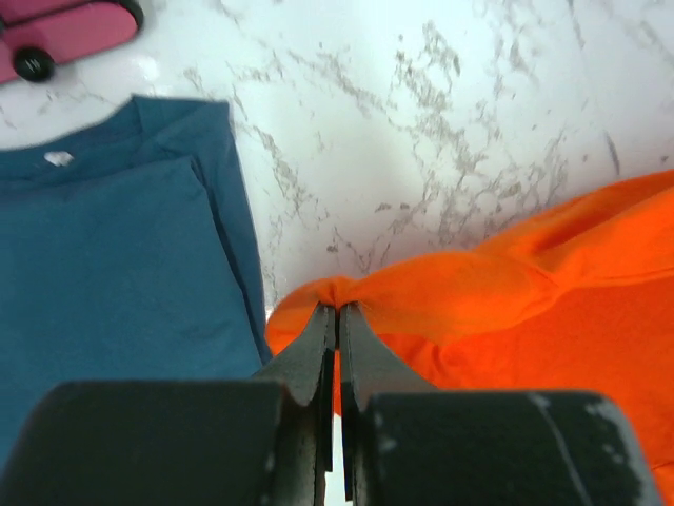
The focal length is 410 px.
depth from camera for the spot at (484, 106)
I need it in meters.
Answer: The depth is 0.406m.
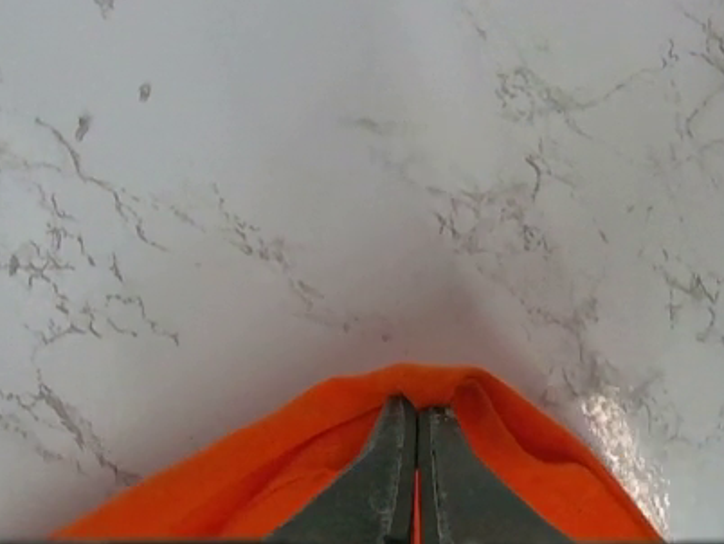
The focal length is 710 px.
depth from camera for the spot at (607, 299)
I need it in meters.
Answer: The depth is 0.229m.
